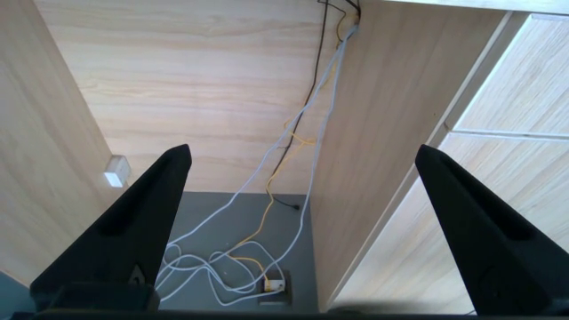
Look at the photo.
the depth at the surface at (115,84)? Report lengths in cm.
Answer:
Somewhere near 83.0 cm.
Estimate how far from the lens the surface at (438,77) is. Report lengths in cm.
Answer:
About 35.4 cm.
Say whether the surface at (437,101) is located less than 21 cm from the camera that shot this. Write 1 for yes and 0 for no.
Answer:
0
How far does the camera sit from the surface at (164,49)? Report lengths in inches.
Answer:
Looks like 29.8 in.
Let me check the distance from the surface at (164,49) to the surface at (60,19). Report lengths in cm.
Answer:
roughly 22.7 cm
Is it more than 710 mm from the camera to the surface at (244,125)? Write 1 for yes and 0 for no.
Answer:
1
